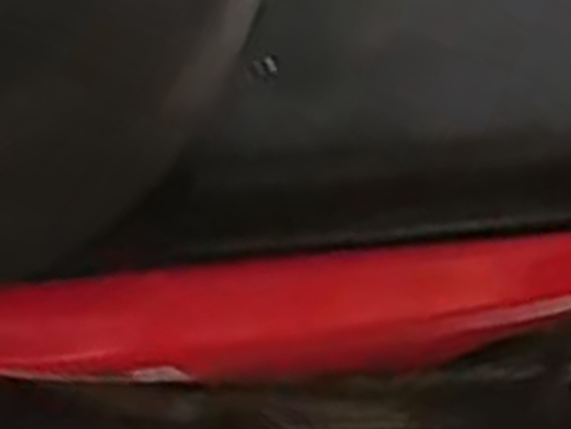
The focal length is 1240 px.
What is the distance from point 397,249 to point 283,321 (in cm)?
6.3

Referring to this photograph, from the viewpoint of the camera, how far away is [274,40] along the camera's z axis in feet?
1.532

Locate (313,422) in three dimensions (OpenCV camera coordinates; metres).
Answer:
(0.018, 0.116, 0.714)

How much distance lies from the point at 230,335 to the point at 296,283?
0.144ft

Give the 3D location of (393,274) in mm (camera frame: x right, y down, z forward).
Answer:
(43, 24, 499)

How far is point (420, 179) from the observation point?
1.487 feet

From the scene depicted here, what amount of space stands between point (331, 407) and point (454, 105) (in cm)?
30.4

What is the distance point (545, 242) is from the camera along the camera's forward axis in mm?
489

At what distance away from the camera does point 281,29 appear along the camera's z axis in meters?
0.466

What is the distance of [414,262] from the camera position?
1.620ft

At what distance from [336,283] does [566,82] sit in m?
0.123

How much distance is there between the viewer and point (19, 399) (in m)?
0.689

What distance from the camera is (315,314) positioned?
51.8cm

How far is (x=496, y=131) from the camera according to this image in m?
0.452

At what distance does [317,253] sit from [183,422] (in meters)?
0.253

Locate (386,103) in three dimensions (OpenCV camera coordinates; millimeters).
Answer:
(36, -39, 440)

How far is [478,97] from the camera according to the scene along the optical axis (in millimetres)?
451
